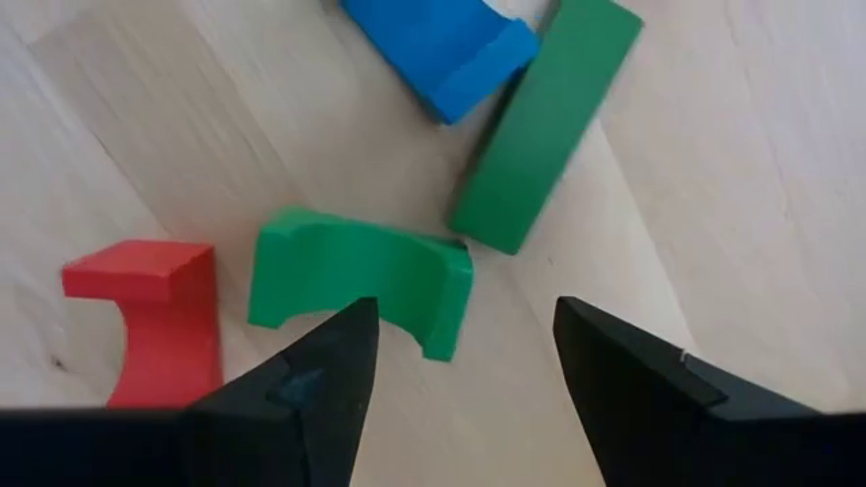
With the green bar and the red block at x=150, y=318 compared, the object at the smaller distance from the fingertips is the green bar.
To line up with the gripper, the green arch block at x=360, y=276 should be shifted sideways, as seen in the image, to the right.
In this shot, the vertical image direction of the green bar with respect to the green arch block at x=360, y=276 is up.
